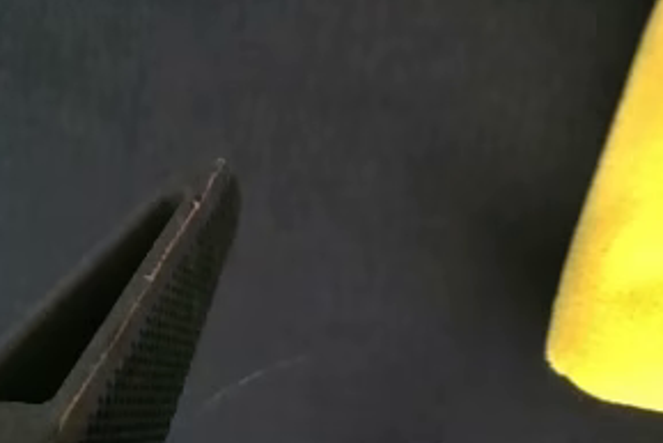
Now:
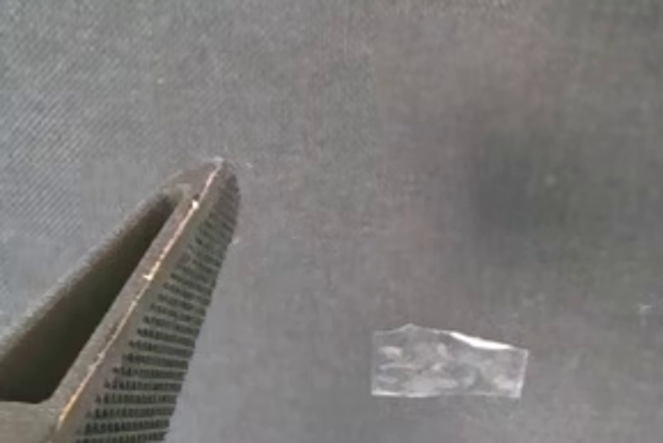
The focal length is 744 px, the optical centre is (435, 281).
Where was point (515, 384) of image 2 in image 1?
out of view
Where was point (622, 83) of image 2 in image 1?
hidden
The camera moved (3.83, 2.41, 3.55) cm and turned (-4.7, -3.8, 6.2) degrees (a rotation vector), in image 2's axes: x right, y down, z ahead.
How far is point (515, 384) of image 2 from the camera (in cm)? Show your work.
Same point in image 1: out of view, so can't triangulate
Estimated depth ≈ 29.1 cm
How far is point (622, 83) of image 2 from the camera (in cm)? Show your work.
Same point in image 1: hidden, so can't triangulate
Estimated depth ≈ 22.9 cm
